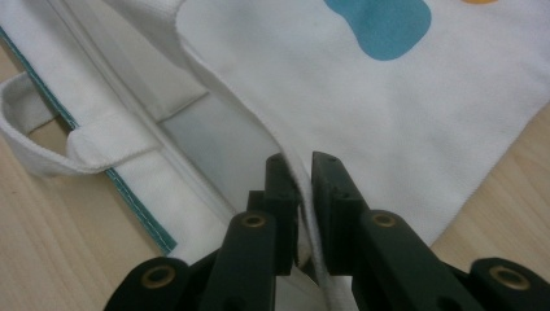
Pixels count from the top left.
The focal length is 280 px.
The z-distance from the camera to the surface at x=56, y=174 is 11.6 cm.
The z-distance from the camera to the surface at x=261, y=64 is 17.7 cm.
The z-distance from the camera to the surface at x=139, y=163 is 12.8 cm.
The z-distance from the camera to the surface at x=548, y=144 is 17.8 cm.
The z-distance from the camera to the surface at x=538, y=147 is 17.7 cm.
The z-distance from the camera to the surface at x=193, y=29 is 17.6 cm.
